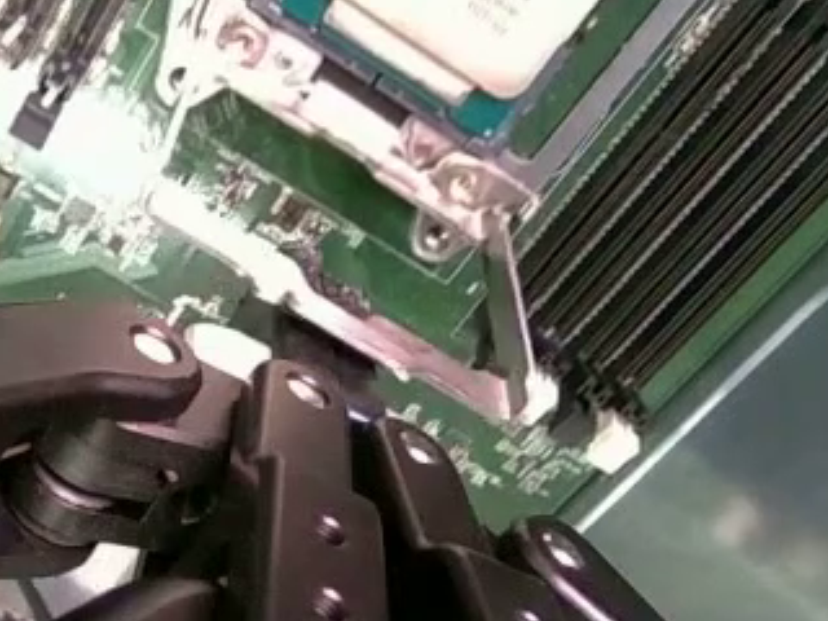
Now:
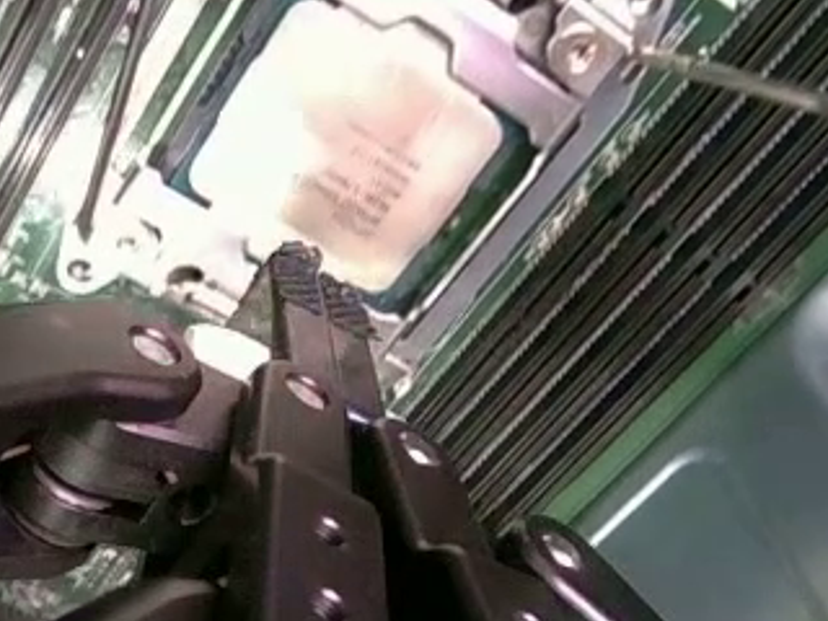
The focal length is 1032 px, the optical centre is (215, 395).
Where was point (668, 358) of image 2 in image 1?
[814, 180]
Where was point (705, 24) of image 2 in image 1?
out of view
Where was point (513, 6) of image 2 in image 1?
out of view
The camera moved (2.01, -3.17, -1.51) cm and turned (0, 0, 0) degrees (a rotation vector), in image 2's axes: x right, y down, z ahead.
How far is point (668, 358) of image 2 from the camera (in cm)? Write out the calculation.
Same point in image 1: (814, 180)
Lens distortion: too large to triangulate
Depth ≈ 19.9 cm
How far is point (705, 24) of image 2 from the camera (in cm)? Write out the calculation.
Same point in image 1: out of view, so can't triangulate
Depth ≈ 16.9 cm
